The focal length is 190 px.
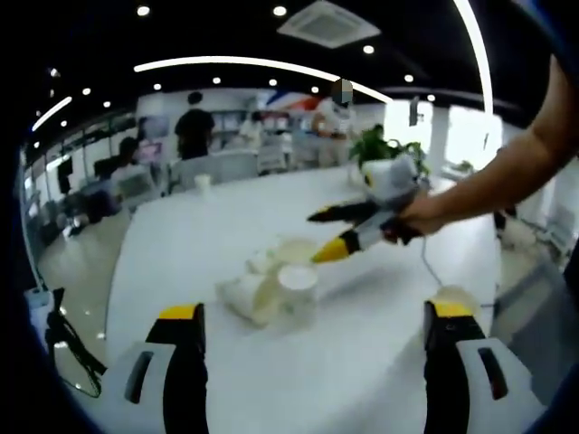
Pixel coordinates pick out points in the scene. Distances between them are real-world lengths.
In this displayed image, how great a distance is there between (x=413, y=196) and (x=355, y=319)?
0.223 metres

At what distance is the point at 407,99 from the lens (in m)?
4.667

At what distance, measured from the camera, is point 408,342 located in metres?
0.234

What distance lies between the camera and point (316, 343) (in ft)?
0.802

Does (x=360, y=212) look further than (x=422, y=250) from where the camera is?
No

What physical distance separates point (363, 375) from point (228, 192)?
95.7cm

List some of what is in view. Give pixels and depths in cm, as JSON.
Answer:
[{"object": "white table", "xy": [181, 245], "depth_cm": 46.5}, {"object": "plant", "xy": [375, 145], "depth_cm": 82.6}]

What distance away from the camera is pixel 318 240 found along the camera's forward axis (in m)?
0.532

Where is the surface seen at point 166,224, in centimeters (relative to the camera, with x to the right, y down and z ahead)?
(-52.9, 0.9, 57.6)

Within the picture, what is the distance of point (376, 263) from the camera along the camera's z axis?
0.430 m

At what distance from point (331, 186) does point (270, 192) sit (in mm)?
343

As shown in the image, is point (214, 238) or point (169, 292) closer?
point (169, 292)

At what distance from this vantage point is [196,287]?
0.335 metres

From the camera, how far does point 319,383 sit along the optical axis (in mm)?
183

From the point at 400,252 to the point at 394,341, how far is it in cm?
27.9

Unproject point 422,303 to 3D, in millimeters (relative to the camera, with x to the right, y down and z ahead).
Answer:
(227, 161, 311)

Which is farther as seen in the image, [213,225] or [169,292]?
[213,225]

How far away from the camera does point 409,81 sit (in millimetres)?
3893
